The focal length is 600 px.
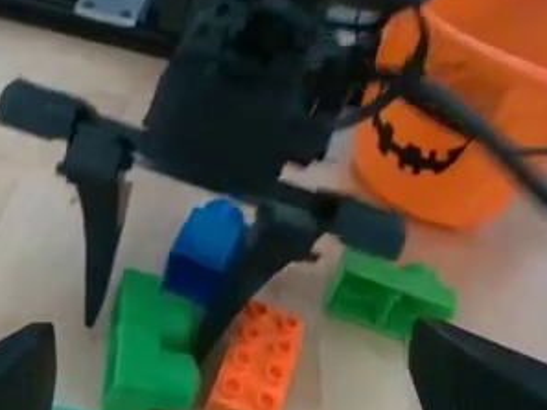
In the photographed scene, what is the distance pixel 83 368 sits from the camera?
10.49 inches

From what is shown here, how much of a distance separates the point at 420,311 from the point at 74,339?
18.3cm

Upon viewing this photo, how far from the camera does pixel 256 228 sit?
26.1cm

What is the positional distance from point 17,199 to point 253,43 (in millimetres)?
183

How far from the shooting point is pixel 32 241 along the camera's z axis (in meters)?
0.311

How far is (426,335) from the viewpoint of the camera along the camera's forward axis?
0.106 metres

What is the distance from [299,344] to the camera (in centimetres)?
31.8

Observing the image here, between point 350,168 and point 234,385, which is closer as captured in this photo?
point 234,385

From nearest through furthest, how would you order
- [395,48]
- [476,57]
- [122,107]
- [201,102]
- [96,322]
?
[201,102] → [96,322] → [476,57] → [395,48] → [122,107]

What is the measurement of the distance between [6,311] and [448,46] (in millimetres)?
264

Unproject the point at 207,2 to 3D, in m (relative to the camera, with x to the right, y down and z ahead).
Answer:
(-0.028, -0.082, 0.243)

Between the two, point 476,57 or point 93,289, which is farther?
point 476,57

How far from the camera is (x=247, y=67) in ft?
0.738

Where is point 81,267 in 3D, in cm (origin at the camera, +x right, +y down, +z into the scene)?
(-10.3, 3.4, 30.9)

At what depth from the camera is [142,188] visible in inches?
14.57

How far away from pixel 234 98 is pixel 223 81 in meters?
0.010

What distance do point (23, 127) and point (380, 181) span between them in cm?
24.7

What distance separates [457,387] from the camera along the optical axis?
9.5 centimetres

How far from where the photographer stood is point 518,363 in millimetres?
90

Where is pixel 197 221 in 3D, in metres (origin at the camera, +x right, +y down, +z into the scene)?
(-0.037, 0.008, 0.287)

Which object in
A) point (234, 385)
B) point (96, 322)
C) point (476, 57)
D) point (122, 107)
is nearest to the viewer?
point (234, 385)

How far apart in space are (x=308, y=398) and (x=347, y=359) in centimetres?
3.6

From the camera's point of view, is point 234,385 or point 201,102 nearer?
point 201,102
